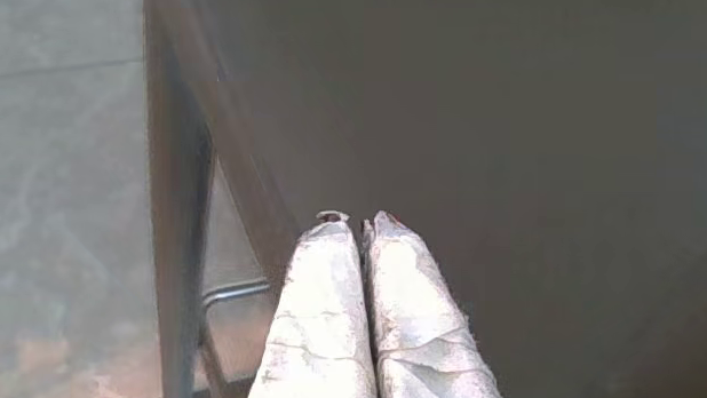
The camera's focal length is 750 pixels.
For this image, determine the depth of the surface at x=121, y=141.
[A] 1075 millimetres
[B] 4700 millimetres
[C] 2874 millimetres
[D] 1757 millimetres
A

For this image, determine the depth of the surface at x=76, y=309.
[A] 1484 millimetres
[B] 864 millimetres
B

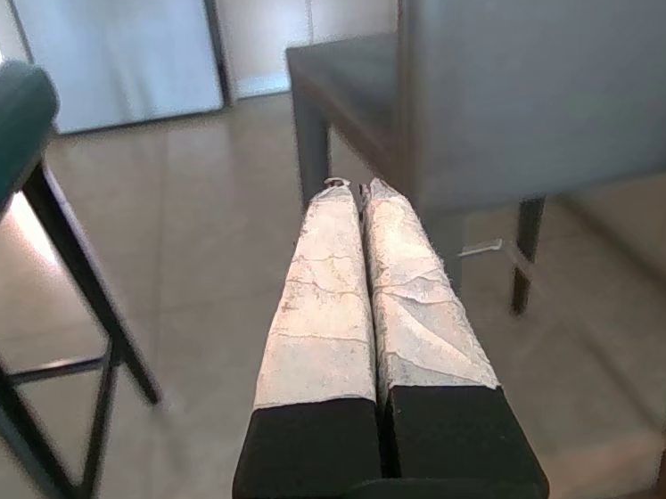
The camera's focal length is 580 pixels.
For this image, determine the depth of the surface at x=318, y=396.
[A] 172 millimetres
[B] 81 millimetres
B

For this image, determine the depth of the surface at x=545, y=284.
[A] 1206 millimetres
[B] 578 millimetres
A

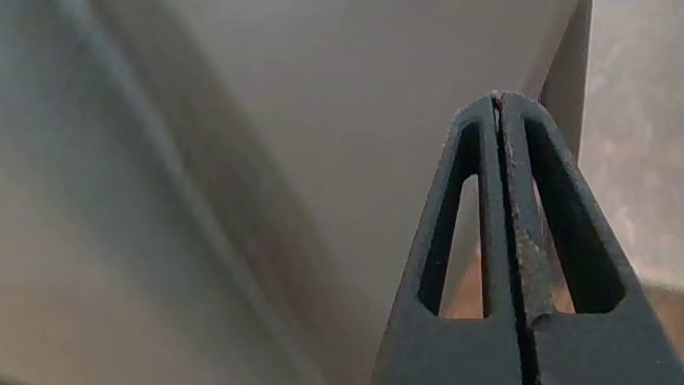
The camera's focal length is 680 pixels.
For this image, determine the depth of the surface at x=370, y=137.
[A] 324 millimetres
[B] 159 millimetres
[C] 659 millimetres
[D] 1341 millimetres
A

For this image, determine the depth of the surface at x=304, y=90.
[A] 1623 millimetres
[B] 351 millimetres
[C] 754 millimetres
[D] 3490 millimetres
B

